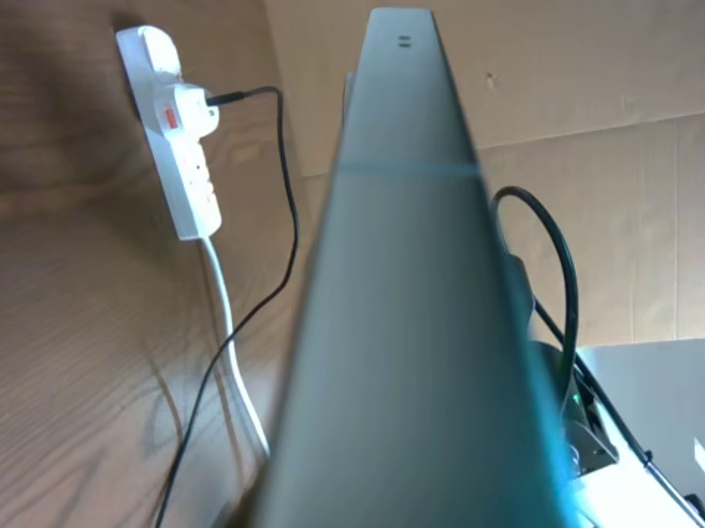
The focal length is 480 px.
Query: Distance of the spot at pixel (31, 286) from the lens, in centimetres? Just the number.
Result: 34.2
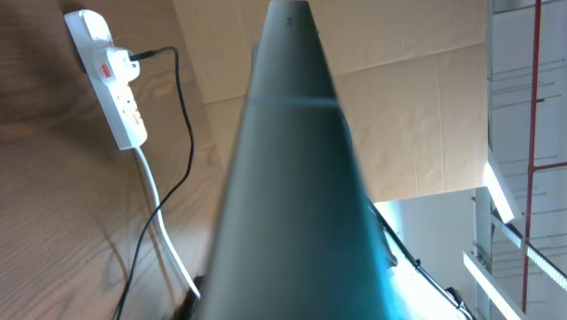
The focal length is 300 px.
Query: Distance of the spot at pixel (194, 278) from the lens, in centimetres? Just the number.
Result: 65.6
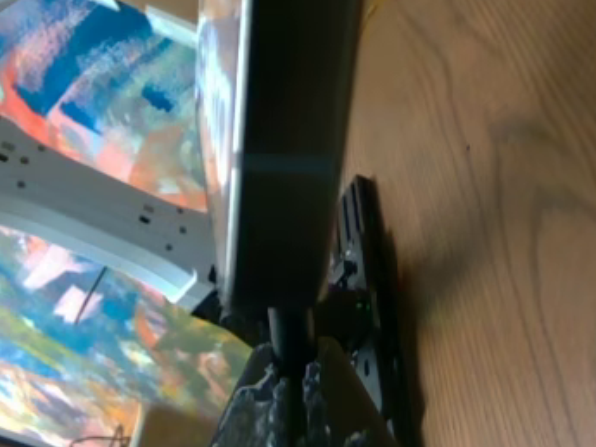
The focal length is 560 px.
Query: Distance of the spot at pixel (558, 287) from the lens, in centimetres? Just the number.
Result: 33.4
